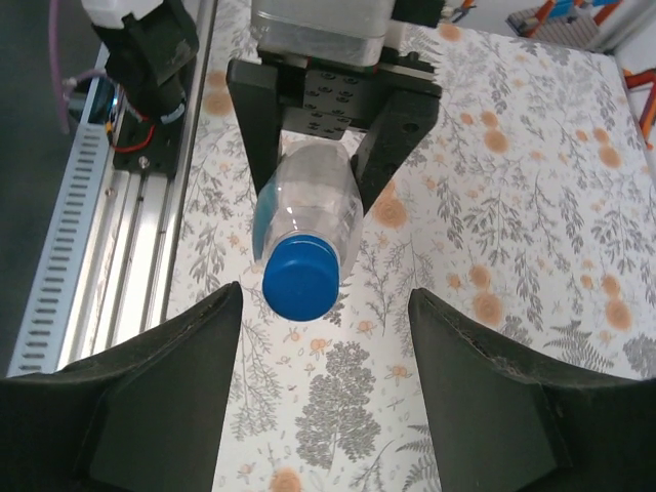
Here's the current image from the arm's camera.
Q1. Tell me where the bottle is, measured from the fingertips: x, y, z in centimetres, camera axes x right, y down, z forward.
A1. (-0.8, -3.5, 3.7)

